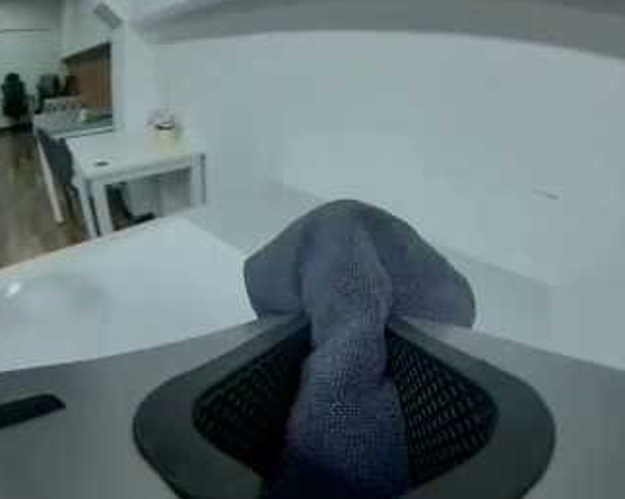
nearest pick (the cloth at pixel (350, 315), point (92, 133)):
cloth at pixel (350, 315)
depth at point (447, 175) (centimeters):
69.3
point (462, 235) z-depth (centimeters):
73.5
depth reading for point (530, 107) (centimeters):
49.1
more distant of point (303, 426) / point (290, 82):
point (290, 82)
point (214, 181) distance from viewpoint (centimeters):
148.0
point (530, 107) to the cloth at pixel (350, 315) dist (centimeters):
68.9
